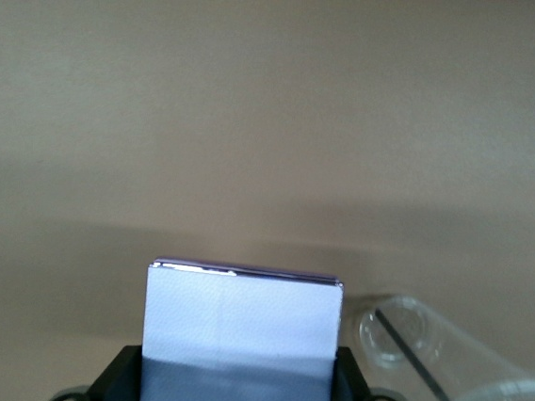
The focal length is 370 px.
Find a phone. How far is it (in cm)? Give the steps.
Pixel: (239, 339)
Edge pixels: (142, 353), (332, 367)
Span in pixels = sqrt((332 - 142)^2 + (367 - 353)^2) = 191 px
Real span: about 7.1 cm
Depth = focal length * real span / span in pixels = 370 * 7.1 / 191 = 13.8 cm
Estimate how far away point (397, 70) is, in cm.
26.0
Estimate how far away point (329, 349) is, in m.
0.133
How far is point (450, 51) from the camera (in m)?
0.258
